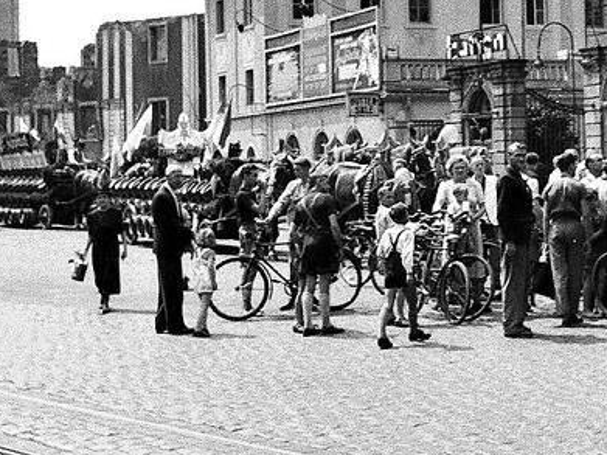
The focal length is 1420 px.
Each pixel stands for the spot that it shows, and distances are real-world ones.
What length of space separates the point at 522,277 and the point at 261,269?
3.90 metres

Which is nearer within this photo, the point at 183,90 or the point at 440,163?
the point at 440,163

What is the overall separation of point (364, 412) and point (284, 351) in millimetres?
3802

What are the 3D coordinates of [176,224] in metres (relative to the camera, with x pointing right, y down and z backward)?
(-1.36, -0.04, -15.38)

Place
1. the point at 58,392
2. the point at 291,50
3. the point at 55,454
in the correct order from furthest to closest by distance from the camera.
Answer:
the point at 291,50 → the point at 58,392 → the point at 55,454

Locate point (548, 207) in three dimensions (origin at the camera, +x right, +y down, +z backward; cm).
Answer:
(263, -21, -1508)

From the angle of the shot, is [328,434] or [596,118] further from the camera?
[596,118]

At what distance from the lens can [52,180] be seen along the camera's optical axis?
145 feet

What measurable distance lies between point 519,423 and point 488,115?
2982 cm

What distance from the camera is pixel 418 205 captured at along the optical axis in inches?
836

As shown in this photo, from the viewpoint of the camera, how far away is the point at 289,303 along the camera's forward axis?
17.7 m

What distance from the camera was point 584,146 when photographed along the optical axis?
1463 inches

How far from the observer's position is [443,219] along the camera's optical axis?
1715 centimetres

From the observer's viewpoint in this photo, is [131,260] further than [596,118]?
No

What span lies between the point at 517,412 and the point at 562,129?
29.5 metres

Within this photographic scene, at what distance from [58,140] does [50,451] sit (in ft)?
147

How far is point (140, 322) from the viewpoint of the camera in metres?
16.9

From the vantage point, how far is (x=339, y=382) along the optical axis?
1133 cm

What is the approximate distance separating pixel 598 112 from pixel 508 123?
2.66 meters

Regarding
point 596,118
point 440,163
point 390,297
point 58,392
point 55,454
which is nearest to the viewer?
point 55,454

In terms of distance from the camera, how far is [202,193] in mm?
31607

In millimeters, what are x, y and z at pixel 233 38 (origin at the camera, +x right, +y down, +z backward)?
(-3042, -8255, -61840)

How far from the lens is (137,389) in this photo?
1129cm
